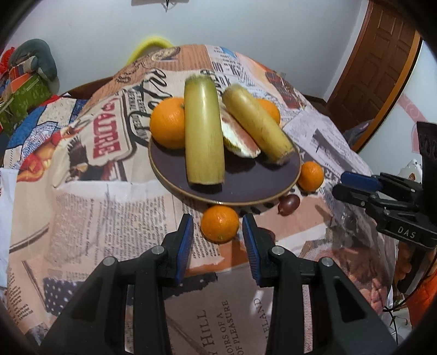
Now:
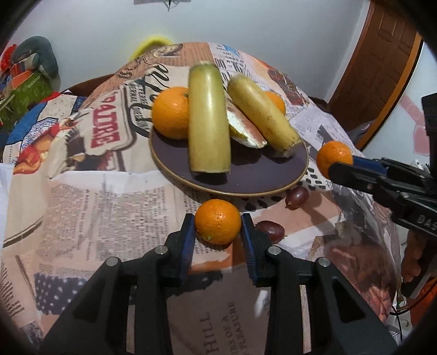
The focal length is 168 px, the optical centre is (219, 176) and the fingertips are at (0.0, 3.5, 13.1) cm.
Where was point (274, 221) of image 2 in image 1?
[266, 228]
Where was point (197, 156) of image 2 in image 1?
[193, 168]
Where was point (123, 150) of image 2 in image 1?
[124, 161]
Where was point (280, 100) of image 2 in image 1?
[275, 107]
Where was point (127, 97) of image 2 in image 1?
[126, 104]
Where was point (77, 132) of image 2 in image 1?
[79, 141]
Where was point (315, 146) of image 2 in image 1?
[309, 152]
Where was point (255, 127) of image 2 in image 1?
[249, 135]
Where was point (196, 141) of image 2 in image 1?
[192, 154]
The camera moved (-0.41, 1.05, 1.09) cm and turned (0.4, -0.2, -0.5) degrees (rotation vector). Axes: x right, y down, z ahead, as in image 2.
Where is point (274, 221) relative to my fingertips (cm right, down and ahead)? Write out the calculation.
In image 1: (266, 228)
Lens distortion: small
With the camera's turn undone = (266, 228) rotated by (-0.4, 0.2, 0.5) degrees = (266, 230)
Disparity in y = 230 − 221 = 9 px, too small to triangulate
Depth ≈ 15.0 cm
Right of the camera ≈ 5.3 cm
Down from the camera ≈ 4.3 cm
Offset = (right, down, depth) − fingertips = (5.3, 4.3, 15.0) − (0.0, 3.5, 13.1) = (5.3, 0.8, 1.9) cm
Between the fingers? no
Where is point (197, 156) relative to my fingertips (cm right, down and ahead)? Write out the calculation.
In image 1: (193, 168)
Lens distortion: small
With the camera's turn undone = (193, 168) rotated by (-0.4, 0.2, 0.5) degrees = (194, 169)
Disparity in y = 169 − 156 = 13 px
Pixels from centre = 169 − 176 = -7 px
Depth = (focal length × move down − pixels from centre × move ahead) / disparity = (168 × 1.05 − (-7) × 1.09) / 13 = (176.4 − (-7.63)) / 13 = 184.03 / 13 = 14.2 cm
Right of the camera = (x − centre x) × depth / focal length = (197 − 219) × 14.2 / 168 = -1.9 cm
Down from the camera = (y − centre y) × depth / focal length = (156 − 176) × 14.2 / 168 = -1.7 cm
Offset = (right, down, depth) − fingertips = (-1.9, -1.7, 14.2) − (0.0, 3.5, 13.1) = (-1.9, -5.2, 1.1) cm
Between the fingers? no
